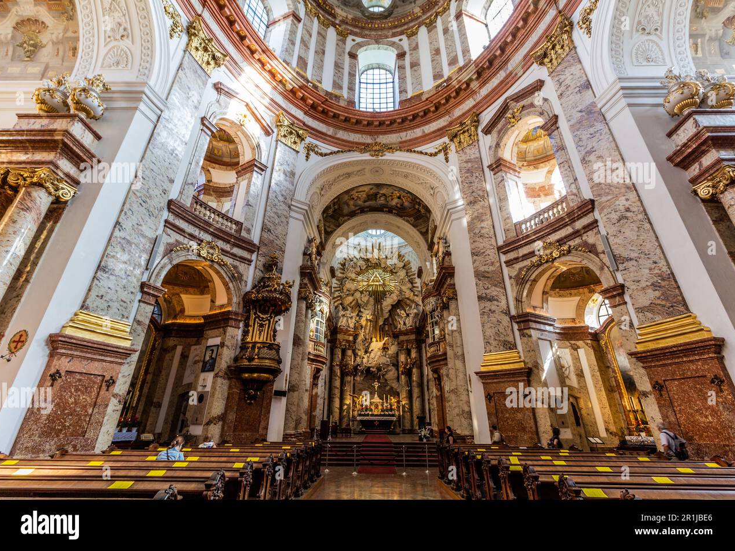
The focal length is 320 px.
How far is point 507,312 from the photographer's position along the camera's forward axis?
9.09 meters

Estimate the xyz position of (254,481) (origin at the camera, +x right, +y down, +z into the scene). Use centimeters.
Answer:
(-139, 254, 394)

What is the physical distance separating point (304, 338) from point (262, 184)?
207 inches

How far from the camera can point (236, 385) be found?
823cm

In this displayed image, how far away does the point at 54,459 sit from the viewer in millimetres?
3879

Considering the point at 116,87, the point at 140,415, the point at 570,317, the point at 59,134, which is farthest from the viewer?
the point at 570,317

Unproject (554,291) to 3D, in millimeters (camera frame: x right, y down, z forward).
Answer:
(6832, 581, 11739)

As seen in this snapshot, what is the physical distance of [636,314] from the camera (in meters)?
6.15

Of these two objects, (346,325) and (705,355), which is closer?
(705,355)

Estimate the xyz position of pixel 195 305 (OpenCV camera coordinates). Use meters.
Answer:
(-5.69, 1.00, 10.58)

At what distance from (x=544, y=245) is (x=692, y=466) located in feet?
18.6

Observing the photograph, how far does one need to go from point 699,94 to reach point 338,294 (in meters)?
17.4

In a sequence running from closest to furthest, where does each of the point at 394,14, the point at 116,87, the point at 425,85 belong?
1. the point at 116,87
2. the point at 425,85
3. the point at 394,14

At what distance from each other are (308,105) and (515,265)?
10085 mm

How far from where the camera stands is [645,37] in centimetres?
775

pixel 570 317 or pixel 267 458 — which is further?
pixel 570 317

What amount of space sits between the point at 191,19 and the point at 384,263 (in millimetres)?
14888

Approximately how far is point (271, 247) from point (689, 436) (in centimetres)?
1007

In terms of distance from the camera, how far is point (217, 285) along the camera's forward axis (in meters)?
8.92

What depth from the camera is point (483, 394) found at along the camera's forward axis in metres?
8.95

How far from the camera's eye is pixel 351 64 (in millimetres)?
15821

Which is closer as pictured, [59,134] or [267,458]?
[267,458]

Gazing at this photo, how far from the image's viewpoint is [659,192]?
614cm
